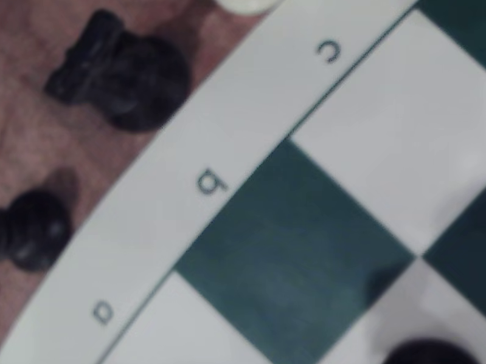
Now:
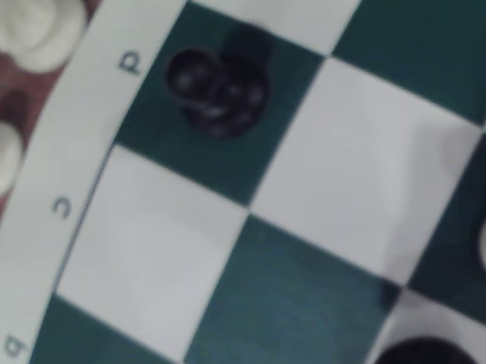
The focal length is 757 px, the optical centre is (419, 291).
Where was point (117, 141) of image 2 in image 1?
[417, 7]
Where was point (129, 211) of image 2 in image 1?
[411, 82]
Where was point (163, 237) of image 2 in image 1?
[442, 121]
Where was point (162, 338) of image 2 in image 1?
[406, 223]
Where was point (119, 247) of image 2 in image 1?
[387, 115]
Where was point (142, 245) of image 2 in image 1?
[415, 121]
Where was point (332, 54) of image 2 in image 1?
out of view
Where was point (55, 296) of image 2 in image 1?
[287, 143]
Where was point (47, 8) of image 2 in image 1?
out of view
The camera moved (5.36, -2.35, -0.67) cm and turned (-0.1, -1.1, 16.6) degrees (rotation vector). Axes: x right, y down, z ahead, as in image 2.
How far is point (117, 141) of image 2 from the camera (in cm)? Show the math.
Match in image 1: (417, 7)
Lens distortion: too large to triangulate
Estimated depth ≈ 15.5 cm
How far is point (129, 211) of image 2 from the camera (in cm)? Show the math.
Match in image 1: (411, 82)
Lens distortion: too large to triangulate
Estimated depth ≈ 15.7 cm
